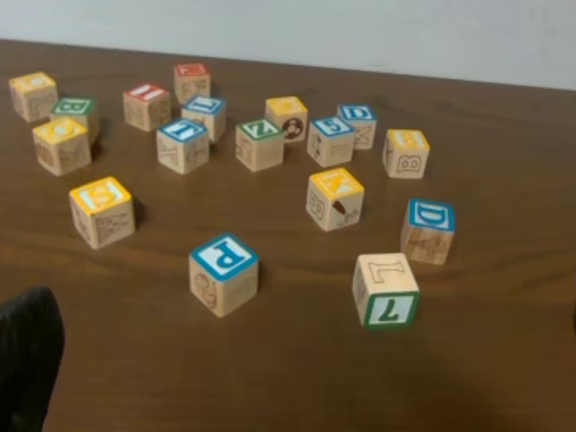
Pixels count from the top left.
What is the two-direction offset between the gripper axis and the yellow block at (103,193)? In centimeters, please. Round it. left 14 centimeters / down 10 centimeters
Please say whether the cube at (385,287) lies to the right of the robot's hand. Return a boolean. true
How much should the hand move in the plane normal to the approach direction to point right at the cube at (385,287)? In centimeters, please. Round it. right 4 centimeters / down 12 centimeters
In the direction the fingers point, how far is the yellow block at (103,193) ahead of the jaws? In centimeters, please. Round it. 22 centimeters
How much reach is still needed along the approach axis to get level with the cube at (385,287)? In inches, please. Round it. 6 inches
